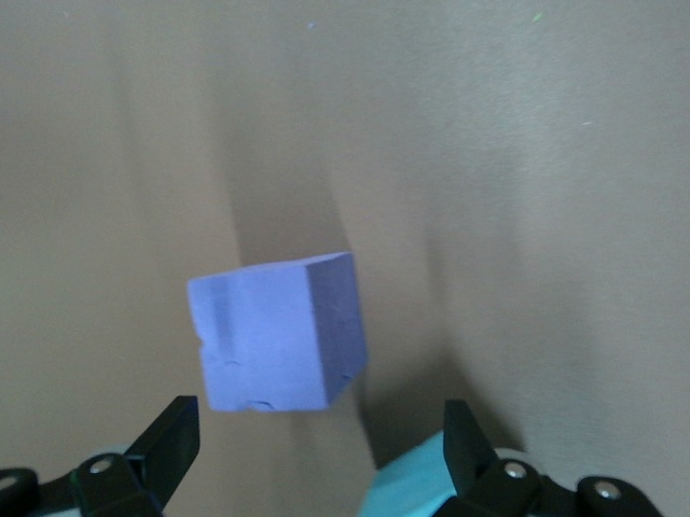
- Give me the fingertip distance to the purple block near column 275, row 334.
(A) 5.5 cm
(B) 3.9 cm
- (B) 3.9 cm
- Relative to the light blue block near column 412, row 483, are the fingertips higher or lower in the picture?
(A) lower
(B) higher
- (B) higher
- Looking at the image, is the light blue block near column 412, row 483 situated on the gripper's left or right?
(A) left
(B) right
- (B) right
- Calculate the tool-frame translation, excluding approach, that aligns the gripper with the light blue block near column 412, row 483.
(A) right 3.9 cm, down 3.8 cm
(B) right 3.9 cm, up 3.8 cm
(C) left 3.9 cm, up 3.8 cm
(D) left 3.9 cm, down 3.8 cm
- (A) right 3.9 cm, down 3.8 cm
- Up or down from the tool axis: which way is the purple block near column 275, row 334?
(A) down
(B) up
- (B) up
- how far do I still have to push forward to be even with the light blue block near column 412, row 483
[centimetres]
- 1.9 cm.
